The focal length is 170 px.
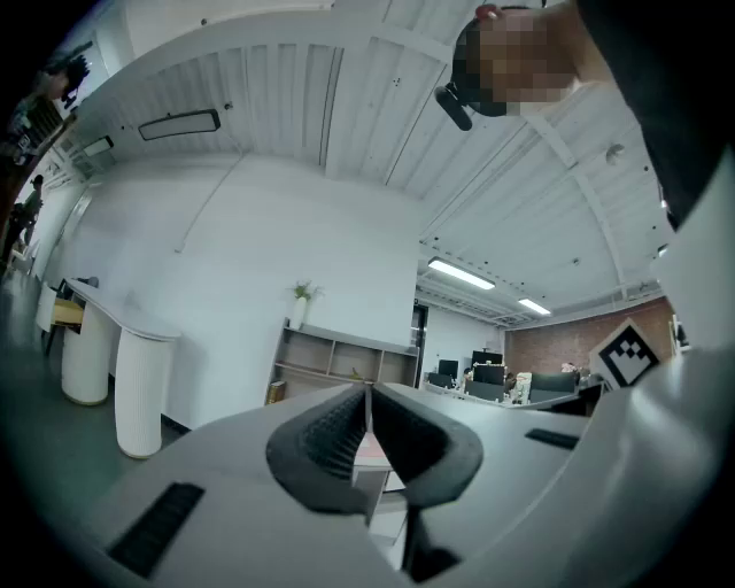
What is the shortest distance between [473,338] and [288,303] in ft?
16.633

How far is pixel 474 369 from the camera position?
2.562 m

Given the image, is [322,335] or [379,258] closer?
[322,335]

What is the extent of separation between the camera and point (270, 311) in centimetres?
107.8

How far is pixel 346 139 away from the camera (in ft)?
4.169

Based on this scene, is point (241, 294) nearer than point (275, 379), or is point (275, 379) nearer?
point (275, 379)

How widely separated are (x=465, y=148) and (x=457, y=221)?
0.935 m

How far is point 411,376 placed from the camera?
109.2cm

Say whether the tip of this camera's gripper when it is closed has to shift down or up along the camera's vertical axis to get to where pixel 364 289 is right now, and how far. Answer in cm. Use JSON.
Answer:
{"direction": "up", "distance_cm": 10.0}

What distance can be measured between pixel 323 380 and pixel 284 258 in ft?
2.958

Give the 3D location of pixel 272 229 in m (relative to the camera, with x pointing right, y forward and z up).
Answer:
(-0.733, 1.233, 0.536)

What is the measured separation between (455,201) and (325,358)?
2.035 m

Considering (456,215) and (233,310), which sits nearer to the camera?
(233,310)

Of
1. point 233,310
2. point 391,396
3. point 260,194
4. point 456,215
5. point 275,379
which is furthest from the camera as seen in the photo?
point 456,215

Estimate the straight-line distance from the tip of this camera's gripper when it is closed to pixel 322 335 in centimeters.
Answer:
94.7

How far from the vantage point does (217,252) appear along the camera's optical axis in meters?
1.072

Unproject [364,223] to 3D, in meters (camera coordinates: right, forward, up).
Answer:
(-0.001, 1.453, 0.643)

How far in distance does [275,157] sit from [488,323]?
6274 millimetres

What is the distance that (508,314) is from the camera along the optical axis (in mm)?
3737

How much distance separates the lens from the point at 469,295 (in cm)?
339.9

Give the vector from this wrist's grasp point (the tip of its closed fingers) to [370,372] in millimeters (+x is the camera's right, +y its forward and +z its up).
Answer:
(31, 1020, -474)

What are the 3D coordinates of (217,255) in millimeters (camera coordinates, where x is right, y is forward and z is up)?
(-1121, 1066, 311)

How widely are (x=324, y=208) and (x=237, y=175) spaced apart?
3.364 ft

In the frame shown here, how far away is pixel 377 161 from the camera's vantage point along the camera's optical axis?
144.7 cm

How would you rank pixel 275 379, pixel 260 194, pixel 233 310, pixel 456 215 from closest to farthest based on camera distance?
pixel 275 379 < pixel 233 310 < pixel 260 194 < pixel 456 215

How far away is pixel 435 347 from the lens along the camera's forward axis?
13.479 feet

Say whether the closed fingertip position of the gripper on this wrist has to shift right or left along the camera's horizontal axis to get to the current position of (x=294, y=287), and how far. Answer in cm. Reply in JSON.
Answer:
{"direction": "left", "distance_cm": 45.9}
